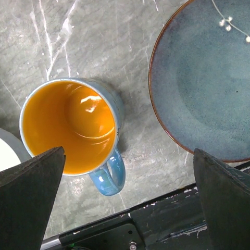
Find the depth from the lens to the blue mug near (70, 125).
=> 29.7 cm
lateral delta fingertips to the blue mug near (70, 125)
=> Left: 8.2 cm
